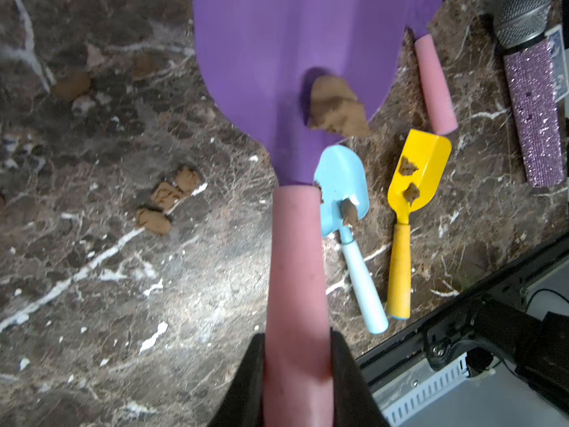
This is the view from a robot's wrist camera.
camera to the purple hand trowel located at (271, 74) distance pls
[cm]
8.6 cm
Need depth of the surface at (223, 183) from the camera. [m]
0.227 m
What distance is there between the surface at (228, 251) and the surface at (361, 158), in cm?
17.3 cm
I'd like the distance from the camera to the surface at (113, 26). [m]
0.187 m
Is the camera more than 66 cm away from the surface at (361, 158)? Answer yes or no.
no
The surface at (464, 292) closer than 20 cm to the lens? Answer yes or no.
no
